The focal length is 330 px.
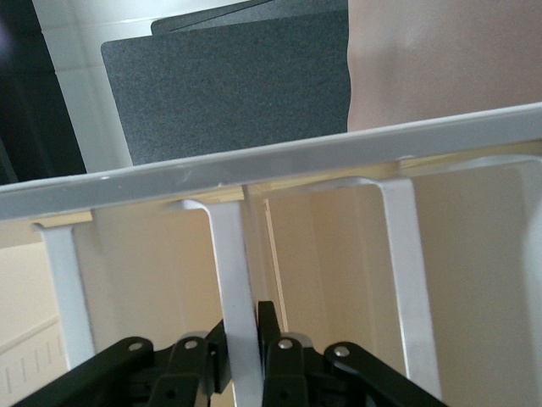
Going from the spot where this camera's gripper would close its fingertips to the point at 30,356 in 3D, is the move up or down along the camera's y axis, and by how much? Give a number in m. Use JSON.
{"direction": "down", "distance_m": 0.021}

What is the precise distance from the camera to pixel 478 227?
0.15 metres

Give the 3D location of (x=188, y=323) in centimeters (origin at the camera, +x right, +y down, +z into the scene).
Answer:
(-4.3, 5.8, 16.3)

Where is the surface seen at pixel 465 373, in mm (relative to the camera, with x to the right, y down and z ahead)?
(99, 85, 167)

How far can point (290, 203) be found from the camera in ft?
0.67

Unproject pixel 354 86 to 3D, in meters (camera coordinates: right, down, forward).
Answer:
(0.118, -0.177, 0.479)

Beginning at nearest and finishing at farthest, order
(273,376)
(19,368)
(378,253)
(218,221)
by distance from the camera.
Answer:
(273,376) → (218,221) → (378,253) → (19,368)

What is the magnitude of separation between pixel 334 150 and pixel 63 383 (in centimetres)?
11.3

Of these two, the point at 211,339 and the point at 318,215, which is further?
the point at 318,215

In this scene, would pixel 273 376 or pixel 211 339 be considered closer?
pixel 273 376

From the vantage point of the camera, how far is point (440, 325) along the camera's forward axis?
0.16 meters

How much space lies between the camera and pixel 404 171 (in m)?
0.13

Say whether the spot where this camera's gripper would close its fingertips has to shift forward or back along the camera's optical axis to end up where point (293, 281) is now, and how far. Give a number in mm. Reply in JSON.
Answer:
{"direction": "forward", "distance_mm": 35}

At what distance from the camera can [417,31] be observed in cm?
27.5

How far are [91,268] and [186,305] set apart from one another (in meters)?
0.05

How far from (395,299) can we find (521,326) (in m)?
0.07

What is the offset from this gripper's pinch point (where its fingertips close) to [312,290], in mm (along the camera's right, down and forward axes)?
(34, -11, 37)

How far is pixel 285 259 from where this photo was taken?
7.77 inches

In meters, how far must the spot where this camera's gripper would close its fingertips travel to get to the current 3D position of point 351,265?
0.06

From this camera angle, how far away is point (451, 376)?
165 mm

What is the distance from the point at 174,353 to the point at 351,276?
101 mm

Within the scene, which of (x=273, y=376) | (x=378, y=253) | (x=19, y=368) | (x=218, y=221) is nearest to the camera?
(x=273, y=376)

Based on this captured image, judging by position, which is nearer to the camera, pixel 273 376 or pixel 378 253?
pixel 273 376

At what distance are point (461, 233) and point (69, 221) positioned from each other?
0.571ft

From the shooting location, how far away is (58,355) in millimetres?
203

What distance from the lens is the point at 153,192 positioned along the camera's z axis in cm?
11.9
